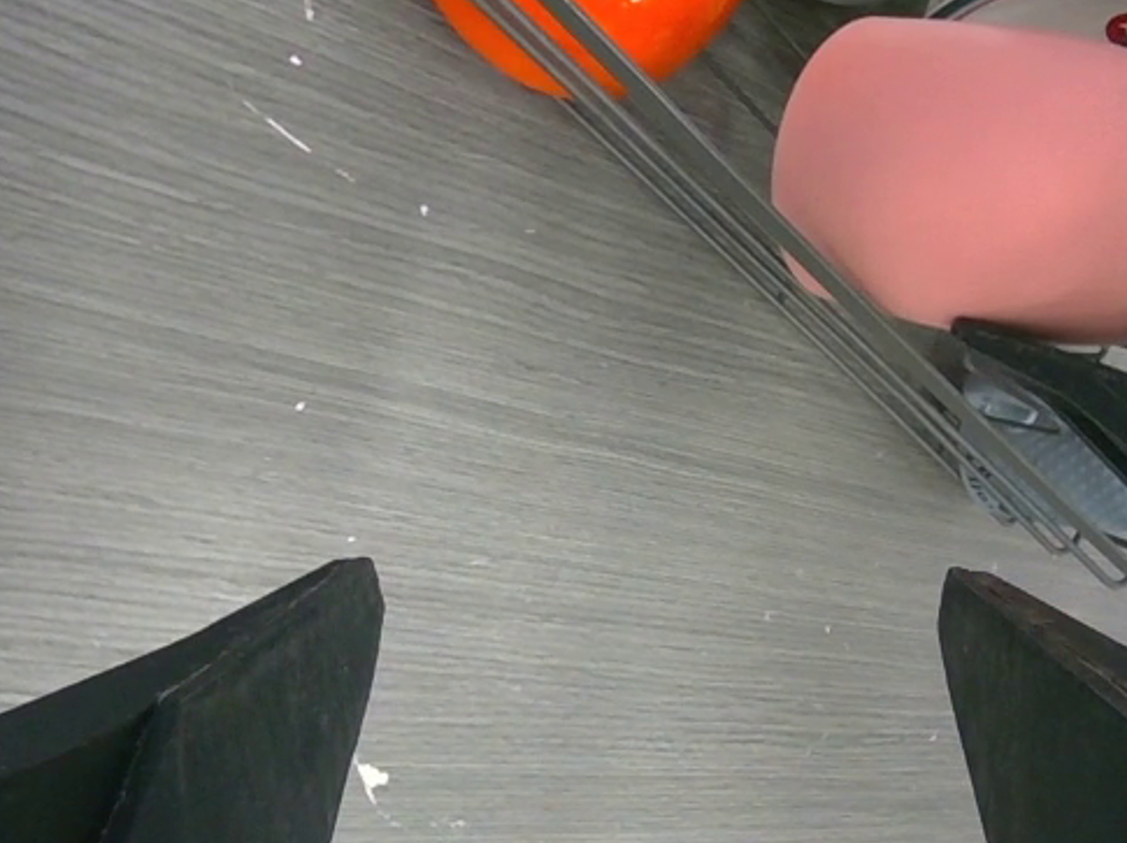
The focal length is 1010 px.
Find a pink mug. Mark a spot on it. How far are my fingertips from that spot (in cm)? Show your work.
Where the fingertips would meet: pixel (652, 584), depth ≈ 14.9 cm
Pink mug: pixel (1011, 173), depth ≈ 23.3 cm
Forward = object depth - fingertip depth = 23.3 - 14.9 = 8.4 cm
Right of the fingertips ≈ 8.2 cm
Down from the fingertips ≈ -8.5 cm
Straight-line distance = √(forward² + right² + down²) = √(8.4² + 8.2² + (-8.5)²) = 14.5 cm
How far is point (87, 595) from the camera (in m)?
0.285
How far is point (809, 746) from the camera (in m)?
0.441
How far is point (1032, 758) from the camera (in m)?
0.111
